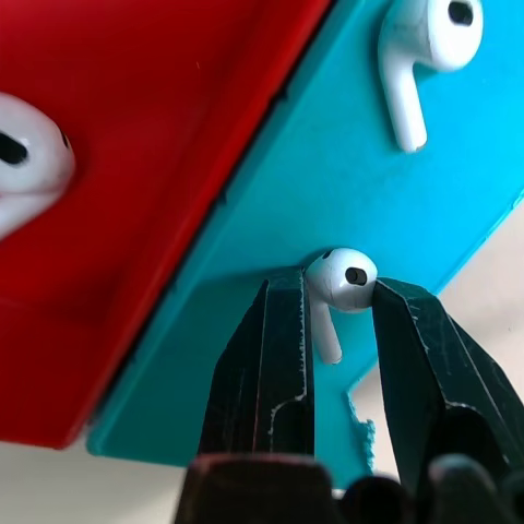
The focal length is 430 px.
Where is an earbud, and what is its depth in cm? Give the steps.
Location: (20, 157)
Opposite edges: (19, 99), (19, 227)
Apparent span = 227 - 99 = 128 px
True span ≈ 2.6 cm
Distance = focal length · true span / apparent span = 430 · 2.6 / 128 = 8.7 cm
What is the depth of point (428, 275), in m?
0.118
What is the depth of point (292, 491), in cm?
4.5
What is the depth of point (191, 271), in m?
0.091
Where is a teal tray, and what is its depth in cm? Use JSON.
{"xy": [325, 180], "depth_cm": 9.3}
